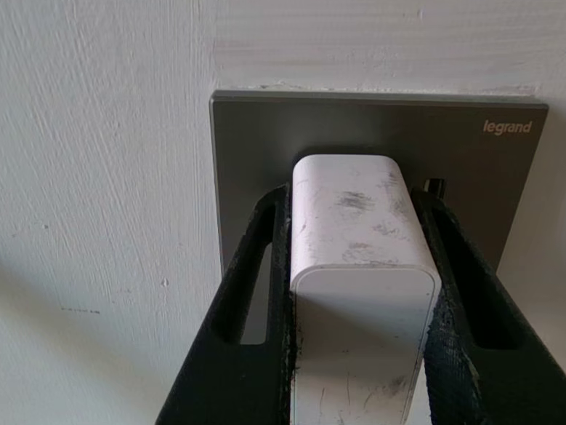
Estimate the true distance between the surface at (x=564, y=327) and the surface at (x=267, y=368). A rough figure will do. Tell me briefly.

approx 0.14 m

Could you figure out which of the surface at (x=416, y=229) and the surface at (x=564, y=327) is farther away? Answer in a sentence.

The surface at (x=564, y=327) is further away.

Please give distance of the surface at (x=325, y=235) from the surface at (x=211, y=172). A rough figure will do. Answer in a sentence.

My estimate is 0.05 m.

how about the surface at (x=197, y=205), is it farther than 0.19 m from the camera
(Y/N)

N

Where along the depth axis is the surface at (x=267, y=368), counting from the camera? A rough figure will do. Tell me briefly.

0.07 m.

Which sits in front relative to the camera, the surface at (x=211, y=172) or the surface at (x=325, y=235)? Tell me briefly.

Should be the surface at (x=325, y=235).

Let me know the depth of the surface at (x=512, y=277). A rough figure will do. Answer in a sentence.

That's 0.15 m.

what is distance between the surface at (x=197, y=205) and the surface at (x=512, y=277)
A rough figure will do. Answer in a sentence.

It comes to 0.11 m.

